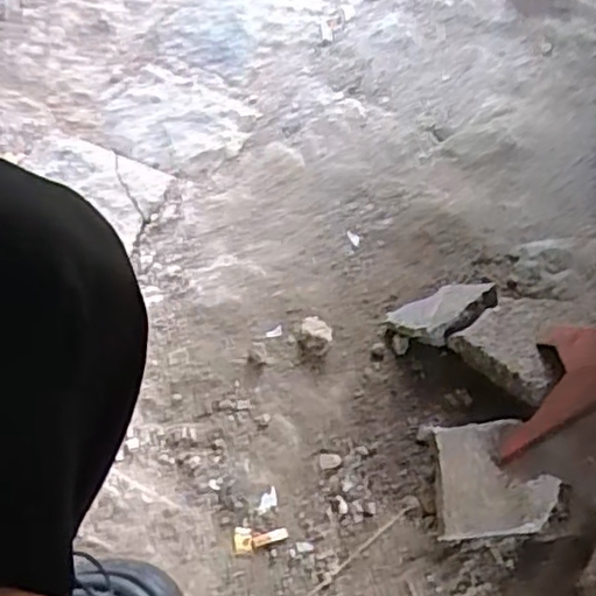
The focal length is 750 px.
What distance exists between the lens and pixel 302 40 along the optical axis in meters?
1.023

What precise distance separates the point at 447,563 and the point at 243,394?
0.244 m

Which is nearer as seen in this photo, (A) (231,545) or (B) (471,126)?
(A) (231,545)

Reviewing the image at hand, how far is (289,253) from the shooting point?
845mm

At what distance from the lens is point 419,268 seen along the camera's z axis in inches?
33.34

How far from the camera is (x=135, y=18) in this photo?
1.021 m

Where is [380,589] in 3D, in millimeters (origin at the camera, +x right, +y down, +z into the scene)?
(71, 249, 647)

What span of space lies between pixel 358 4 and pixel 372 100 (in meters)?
0.187

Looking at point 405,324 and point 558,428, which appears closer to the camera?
point 558,428

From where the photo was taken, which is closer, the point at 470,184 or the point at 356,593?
the point at 356,593

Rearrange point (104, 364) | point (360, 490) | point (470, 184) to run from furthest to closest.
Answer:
point (470, 184)
point (360, 490)
point (104, 364)

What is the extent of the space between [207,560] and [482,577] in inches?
9.33

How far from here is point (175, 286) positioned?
0.813 metres

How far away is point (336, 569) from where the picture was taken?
659 mm

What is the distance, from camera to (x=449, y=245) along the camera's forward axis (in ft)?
2.828

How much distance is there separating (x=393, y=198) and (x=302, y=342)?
22.5 centimetres

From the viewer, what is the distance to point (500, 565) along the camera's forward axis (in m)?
0.656

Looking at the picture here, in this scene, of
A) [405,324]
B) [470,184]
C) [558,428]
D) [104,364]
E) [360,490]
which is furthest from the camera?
[470,184]

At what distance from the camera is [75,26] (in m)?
1.005

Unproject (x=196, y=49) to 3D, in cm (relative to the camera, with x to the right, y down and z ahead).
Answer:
(-13.4, -33.0, 99.6)

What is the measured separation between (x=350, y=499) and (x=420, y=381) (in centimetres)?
14.0

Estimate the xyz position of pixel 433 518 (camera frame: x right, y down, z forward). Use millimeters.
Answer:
(122, 198, 682)

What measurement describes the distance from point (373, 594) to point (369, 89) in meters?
0.628
